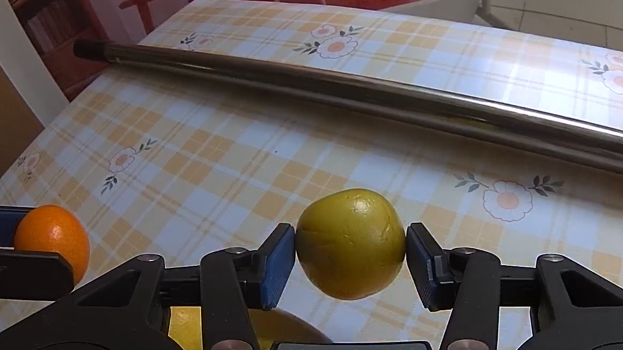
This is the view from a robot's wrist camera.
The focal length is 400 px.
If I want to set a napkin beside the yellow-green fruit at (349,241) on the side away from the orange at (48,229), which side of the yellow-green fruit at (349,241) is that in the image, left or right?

right

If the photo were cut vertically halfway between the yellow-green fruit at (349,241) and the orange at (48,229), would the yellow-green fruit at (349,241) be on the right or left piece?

right

